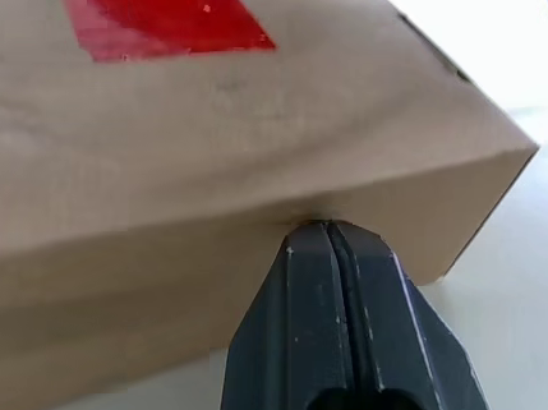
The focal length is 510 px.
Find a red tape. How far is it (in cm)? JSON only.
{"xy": [130, 15], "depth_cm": 12.5}
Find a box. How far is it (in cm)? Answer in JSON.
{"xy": [110, 141], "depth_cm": 9.5}
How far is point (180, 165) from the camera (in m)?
0.09
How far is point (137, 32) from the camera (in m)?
0.12
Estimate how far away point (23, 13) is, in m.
0.12
